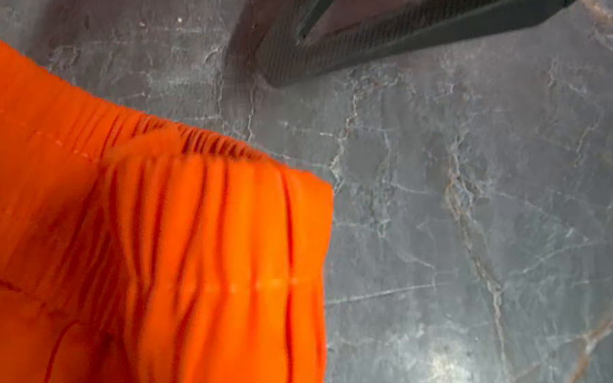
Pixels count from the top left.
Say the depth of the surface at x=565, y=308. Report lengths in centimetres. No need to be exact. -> roughly 16 centimetres
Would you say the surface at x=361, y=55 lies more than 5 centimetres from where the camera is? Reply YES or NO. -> YES
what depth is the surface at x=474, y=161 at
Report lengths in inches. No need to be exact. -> roughly 7 inches
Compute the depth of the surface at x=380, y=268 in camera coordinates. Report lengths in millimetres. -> roughly 151 millimetres
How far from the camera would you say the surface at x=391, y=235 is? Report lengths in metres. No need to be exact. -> roughly 0.16 metres
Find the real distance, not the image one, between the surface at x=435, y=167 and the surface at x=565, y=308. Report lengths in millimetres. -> roughly 54 millimetres
